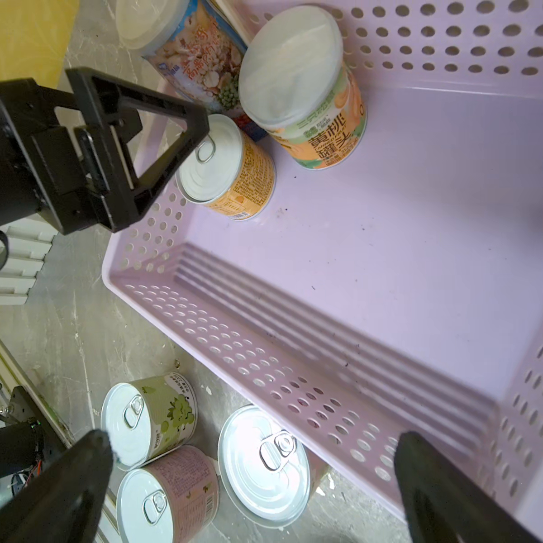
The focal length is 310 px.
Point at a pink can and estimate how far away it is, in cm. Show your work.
Pixel: (167, 492)
Edges: (117, 494), (218, 494)
Apparent span = 218 - 117 = 101 px
Real span ≈ 9.5 cm
Depth = focal length · real span / apparent span = 310 · 9.5 / 101 = 29.2 cm
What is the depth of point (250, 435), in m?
0.228
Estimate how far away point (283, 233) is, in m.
0.294
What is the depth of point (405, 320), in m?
0.233
